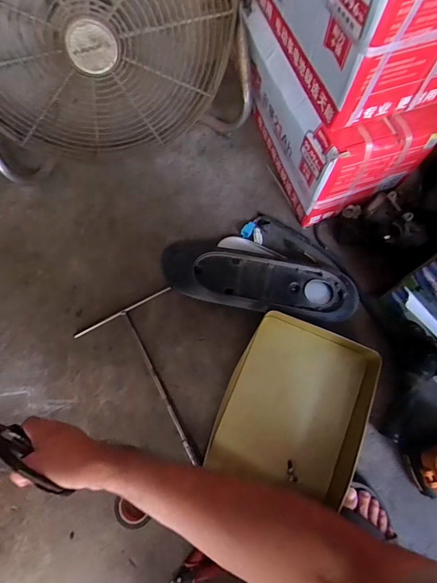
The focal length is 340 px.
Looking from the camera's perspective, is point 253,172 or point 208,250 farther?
point 253,172

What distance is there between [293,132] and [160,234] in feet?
1.033

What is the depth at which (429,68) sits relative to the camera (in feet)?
1.519

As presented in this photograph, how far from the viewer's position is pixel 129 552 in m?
0.550

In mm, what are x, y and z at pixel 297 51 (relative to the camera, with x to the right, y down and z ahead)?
(124, -378, 542)

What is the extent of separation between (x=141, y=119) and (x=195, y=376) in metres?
0.464

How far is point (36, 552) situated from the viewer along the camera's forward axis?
1.808 ft

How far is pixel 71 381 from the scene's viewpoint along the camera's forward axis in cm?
61.1

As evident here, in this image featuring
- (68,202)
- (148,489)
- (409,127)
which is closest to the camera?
(148,489)

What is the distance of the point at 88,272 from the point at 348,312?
0.499m

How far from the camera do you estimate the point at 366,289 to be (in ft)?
2.193

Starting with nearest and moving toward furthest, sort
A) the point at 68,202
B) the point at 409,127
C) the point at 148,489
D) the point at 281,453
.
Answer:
the point at 148,489
the point at 409,127
the point at 281,453
the point at 68,202

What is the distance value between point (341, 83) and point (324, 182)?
14.7 cm

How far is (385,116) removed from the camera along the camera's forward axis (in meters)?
0.530

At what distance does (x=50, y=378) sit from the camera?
616mm

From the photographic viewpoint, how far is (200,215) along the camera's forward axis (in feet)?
2.363

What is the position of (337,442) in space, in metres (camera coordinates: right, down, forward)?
(0.201, 0.255, 0.581)

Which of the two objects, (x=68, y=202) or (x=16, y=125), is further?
(x=68, y=202)

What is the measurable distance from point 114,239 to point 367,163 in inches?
18.99

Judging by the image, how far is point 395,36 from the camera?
0.393m

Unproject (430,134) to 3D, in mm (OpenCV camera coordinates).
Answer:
(333, -247, 540)

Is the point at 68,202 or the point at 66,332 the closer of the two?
the point at 66,332

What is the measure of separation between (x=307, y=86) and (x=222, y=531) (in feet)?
1.971
